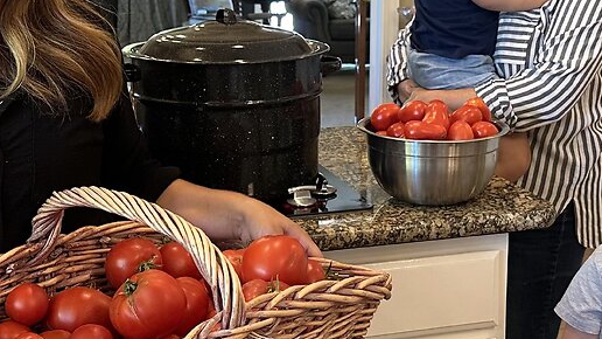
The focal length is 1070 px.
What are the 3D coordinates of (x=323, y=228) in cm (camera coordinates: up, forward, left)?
(-10, 182, -4)

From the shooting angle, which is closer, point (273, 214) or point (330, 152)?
point (273, 214)

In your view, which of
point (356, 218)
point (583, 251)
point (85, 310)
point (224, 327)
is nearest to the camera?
point (224, 327)

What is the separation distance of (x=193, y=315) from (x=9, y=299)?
9.3 inches

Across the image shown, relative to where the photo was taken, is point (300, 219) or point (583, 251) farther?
point (583, 251)

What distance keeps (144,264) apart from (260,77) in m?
0.57

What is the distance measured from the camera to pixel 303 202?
6.29ft

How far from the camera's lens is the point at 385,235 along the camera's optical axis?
1.83 metres

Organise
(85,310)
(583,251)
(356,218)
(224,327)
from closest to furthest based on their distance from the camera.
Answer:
(224,327)
(85,310)
(356,218)
(583,251)

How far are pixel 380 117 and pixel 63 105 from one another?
0.72 meters

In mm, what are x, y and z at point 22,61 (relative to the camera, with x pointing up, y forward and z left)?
(138, 1362, 355)

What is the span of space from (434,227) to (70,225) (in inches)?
25.0

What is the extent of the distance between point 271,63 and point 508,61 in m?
0.63

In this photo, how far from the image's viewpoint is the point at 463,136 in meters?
1.87

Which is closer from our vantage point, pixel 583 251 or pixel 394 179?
pixel 394 179

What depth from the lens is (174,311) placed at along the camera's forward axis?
1.21 meters

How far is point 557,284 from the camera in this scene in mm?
2245

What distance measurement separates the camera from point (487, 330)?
1.99 m

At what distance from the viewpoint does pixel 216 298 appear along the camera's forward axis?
1.11 m

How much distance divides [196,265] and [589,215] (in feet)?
4.04

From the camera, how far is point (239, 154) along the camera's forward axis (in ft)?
6.09

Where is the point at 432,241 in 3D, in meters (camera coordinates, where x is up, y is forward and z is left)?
(-0.13, 1.89, -0.23)

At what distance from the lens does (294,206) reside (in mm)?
1910
